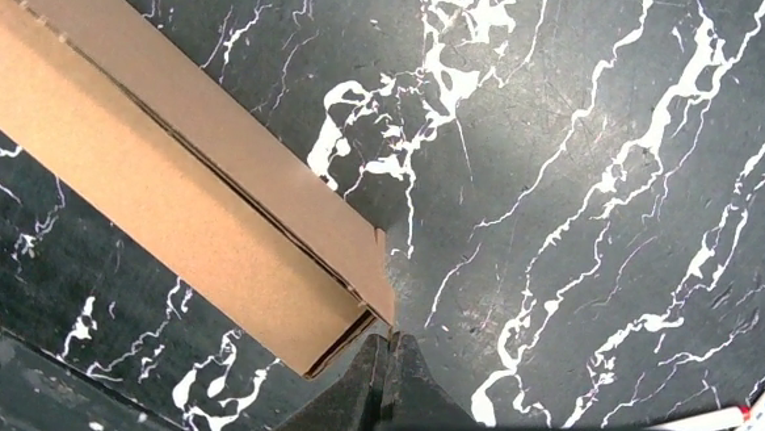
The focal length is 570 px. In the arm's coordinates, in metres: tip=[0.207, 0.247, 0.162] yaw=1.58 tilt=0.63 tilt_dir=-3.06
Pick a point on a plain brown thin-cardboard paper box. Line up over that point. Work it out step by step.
Plain brown thin-cardboard paper box: pixel (13, 26)
Going straight down, the gripper lands at: (414, 242)
Error right in the image ~ -0.103 m
Error up in the image ~ 0.082 m
Image right, in the arm's axes = (cos(yaw), sin(yaw)) = (cos(1.58), sin(1.58)) = (-0.009, 1.000)
Image up, in the arm's axes = (-sin(yaw), cos(yaw)) = (-1.000, -0.009)
Move = error right * image right + error up * image up = -0.103 * (-0.009, 1.000) + 0.082 * (-1.000, -0.009) = (-0.081, -0.104) m
Goal = tip + move = (0.207, 0.247) + (-0.081, -0.104) = (0.126, 0.143) m
Distance to move = sqrt((-0.081)**2 + (-0.104)**2) = 0.132 m
Lined up to begin with (within 0.02 m)? 0.132 >= 0.02, so no
